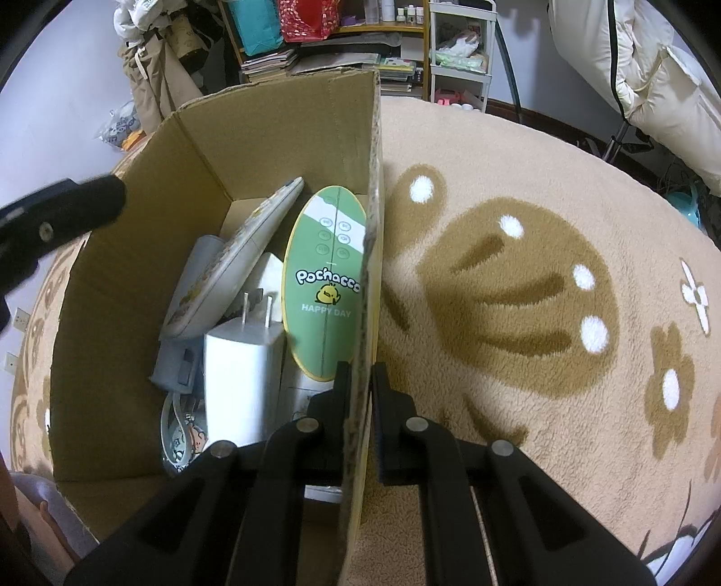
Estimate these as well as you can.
**Give the depth of point 471,403 relative to the camera.**
Looks like 0.147 metres.

**between point 229,169 and the white charger at 244,374 which is further from camera**
It's point 229,169.

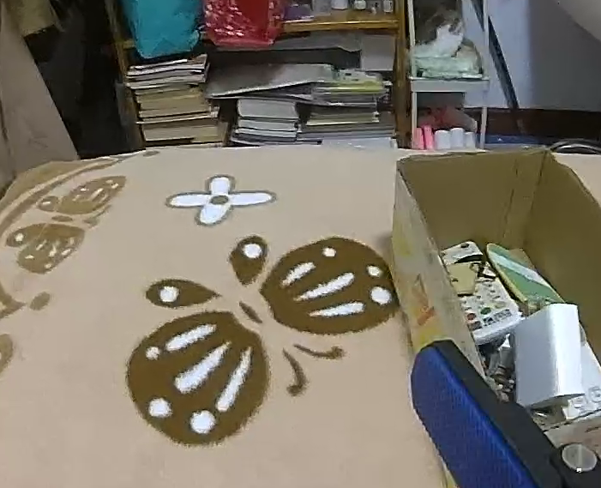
**Give the depth of point 146,102 relative to the camera.**
Looks like 1.241 metres.

**between point 462,241 and point 502,56 which is further from camera**
It's point 502,56.

